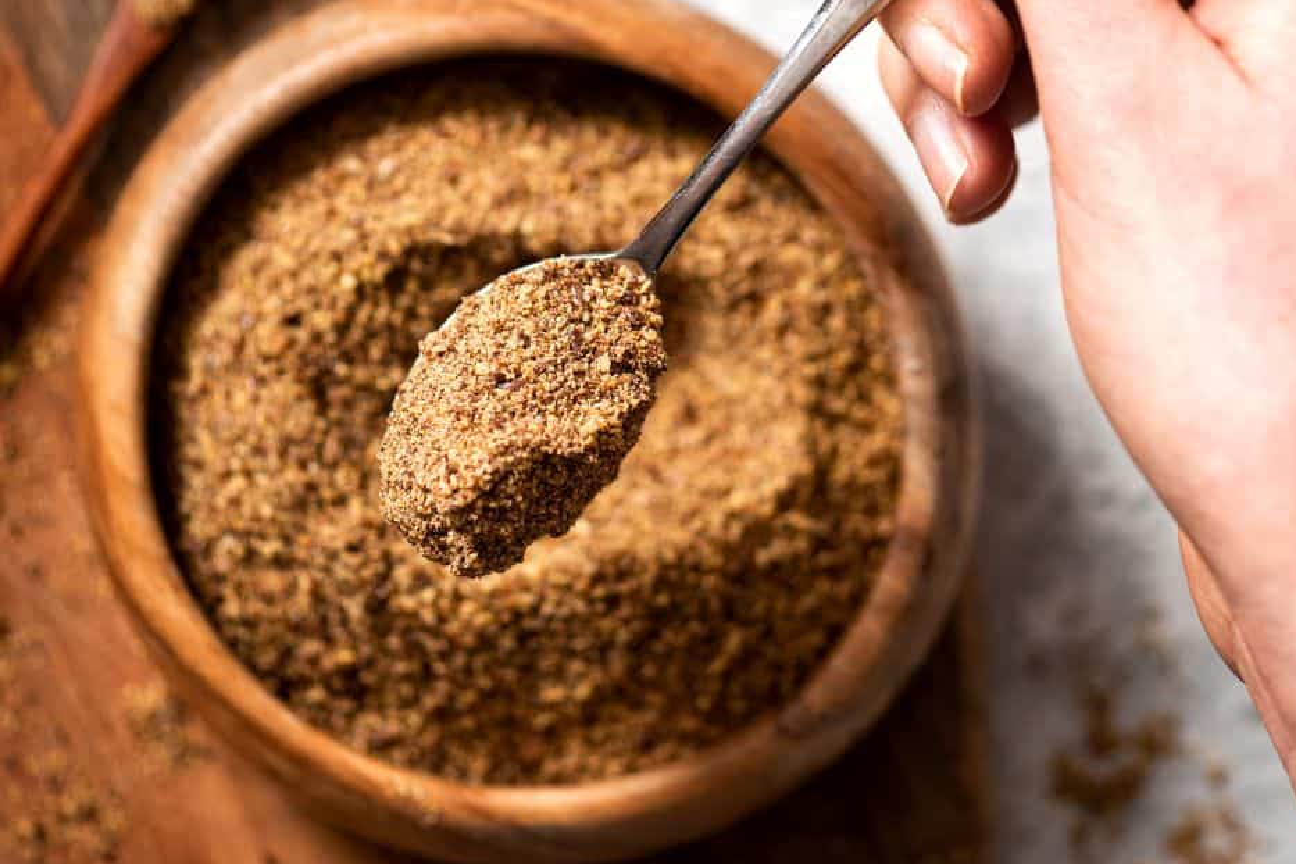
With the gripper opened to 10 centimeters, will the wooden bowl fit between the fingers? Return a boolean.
False

